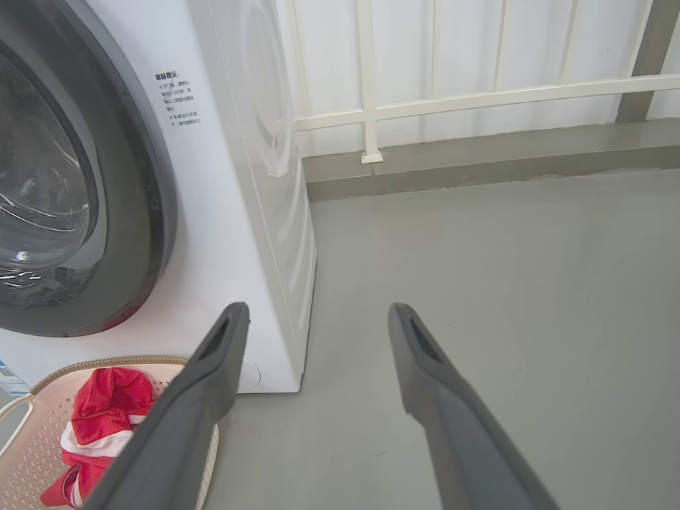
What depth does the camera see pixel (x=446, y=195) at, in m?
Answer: Approximately 1.168 meters.
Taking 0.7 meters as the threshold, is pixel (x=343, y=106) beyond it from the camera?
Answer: Yes
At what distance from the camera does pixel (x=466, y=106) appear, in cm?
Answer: About 121.2 centimeters from the camera.
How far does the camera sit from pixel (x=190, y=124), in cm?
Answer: Estimated at 33.3 centimeters.
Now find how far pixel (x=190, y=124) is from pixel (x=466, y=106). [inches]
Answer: About 43.1 inches, straight-line.
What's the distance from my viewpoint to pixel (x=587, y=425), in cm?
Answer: 50.4 centimeters from the camera.
